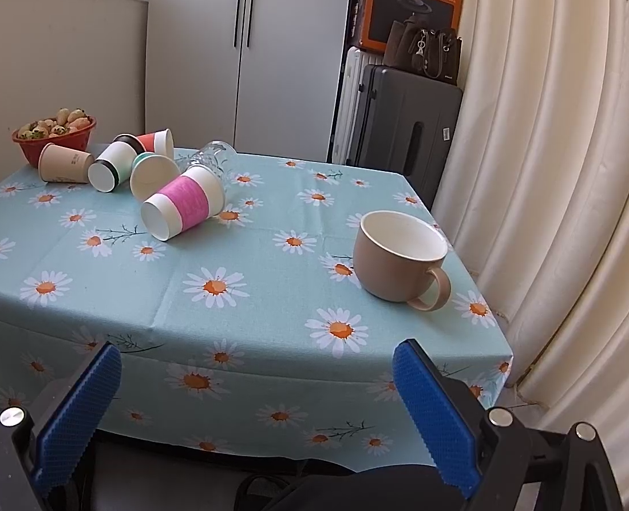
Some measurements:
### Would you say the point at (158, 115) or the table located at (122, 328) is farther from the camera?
point at (158, 115)

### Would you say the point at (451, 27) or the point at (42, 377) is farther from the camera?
point at (451, 27)

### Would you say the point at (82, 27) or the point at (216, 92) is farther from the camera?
point at (216, 92)

